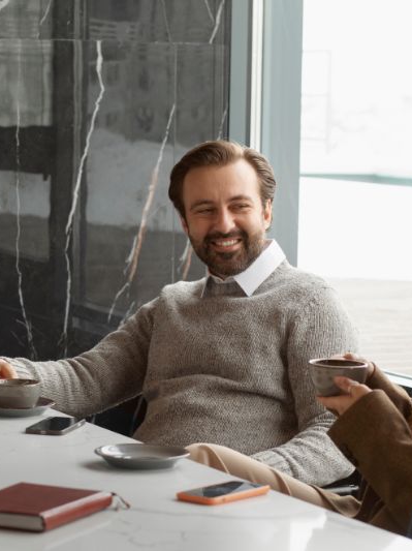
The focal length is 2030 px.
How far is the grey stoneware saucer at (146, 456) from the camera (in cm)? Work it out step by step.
Edge pixels: (95, 454), (188, 454)
True size across the line of sight ≈ 16.2 cm
Apparent size = 188 - 95 = 93 px
Depth = focal length · true size / apparent size = 2030 · 16.2 / 93 = 353.6 cm
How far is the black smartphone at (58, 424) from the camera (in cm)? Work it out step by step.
Edge pixels: (29, 426), (81, 426)
True size across the line of sight ≈ 10.6 cm
Apparent size = 81 - 29 = 52 px
Depth = focal length · true size / apparent size = 2030 · 10.6 / 52 = 413.8 cm
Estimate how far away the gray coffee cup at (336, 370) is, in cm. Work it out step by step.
Edge pixels: (310, 375), (369, 372)
True size across the line of sight ≈ 11.3 cm
Apparent size = √((369 - 310)² + (375 - 372)²) = 59 px
Depth = focal length · true size / apparent size = 2030 · 11.3 / 59 = 388.8 cm
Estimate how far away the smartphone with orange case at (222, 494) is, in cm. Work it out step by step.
Edge pixels: (184, 502), (265, 485)
True size across the line of sight ≈ 13.1 cm
Apparent size = √((265 - 184)² + (502 - 485)²) = 83 px
Depth = focal length · true size / apparent size = 2030 · 13.1 / 83 = 320.4 cm
